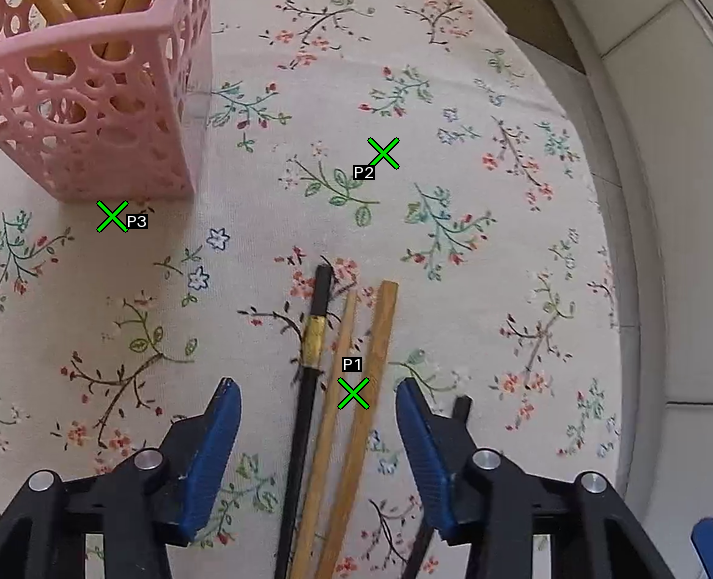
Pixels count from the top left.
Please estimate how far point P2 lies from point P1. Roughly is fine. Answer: Around 11 centimeters, point to point.
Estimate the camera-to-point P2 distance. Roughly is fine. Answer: Somewhere near 18 centimeters.
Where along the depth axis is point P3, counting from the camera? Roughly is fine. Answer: 13 centimeters from the camera.
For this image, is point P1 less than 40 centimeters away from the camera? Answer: yes
